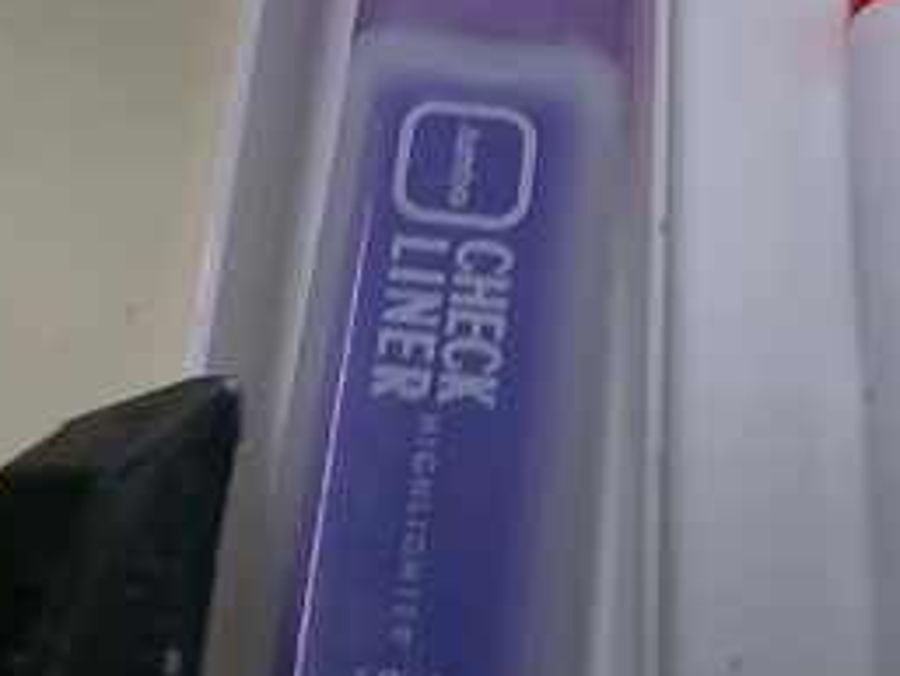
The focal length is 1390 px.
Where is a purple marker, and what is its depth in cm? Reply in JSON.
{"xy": [435, 499], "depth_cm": 10.4}
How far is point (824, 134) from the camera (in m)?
0.14
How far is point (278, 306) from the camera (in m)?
0.12
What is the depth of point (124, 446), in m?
0.08
